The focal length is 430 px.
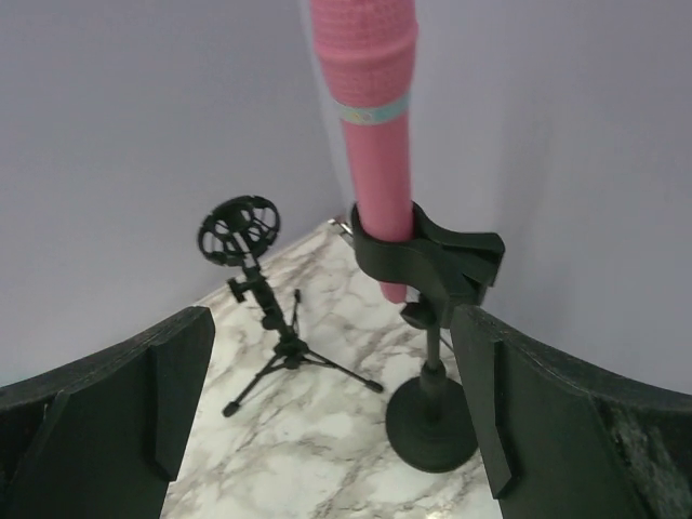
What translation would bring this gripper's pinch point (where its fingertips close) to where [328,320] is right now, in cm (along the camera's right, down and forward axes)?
(-2.3, 6.3, 45.3)

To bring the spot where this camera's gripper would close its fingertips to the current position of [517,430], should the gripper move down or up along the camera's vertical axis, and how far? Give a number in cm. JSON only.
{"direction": "down", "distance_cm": 1.8}

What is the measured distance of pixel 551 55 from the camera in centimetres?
25.8

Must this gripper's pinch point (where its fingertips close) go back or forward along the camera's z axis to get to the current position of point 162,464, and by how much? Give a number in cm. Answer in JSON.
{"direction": "back", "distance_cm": 4.1}

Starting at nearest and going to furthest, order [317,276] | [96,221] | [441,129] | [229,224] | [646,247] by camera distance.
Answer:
[646,247], [441,129], [229,224], [96,221], [317,276]

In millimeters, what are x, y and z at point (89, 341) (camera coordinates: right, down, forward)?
(-368, 112, 595)

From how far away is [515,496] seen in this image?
96 mm

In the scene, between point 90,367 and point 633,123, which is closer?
point 90,367

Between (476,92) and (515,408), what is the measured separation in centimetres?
29.2

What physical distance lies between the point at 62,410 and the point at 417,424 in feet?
1.503

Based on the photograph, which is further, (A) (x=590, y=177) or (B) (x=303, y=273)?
(B) (x=303, y=273)

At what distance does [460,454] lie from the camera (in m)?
0.457

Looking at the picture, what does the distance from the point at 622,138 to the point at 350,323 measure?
1.351ft

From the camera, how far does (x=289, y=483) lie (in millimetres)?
475

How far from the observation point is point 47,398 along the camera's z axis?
0.236 feet

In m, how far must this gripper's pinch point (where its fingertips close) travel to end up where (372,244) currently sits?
0.117

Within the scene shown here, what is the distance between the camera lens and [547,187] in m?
0.318

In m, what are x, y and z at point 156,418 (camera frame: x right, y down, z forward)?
(-0.048, 0.039, 0.105)

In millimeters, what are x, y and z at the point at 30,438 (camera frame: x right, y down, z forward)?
(-49, 27, 64)

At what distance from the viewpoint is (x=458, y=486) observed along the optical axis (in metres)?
0.449

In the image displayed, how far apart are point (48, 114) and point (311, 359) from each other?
40.0cm

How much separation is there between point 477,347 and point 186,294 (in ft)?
1.966

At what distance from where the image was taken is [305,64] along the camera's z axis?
0.534 meters

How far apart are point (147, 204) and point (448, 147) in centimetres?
37.0

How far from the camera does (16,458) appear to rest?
62 mm

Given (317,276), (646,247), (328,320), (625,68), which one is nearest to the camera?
(625,68)

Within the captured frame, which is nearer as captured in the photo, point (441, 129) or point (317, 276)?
point (441, 129)
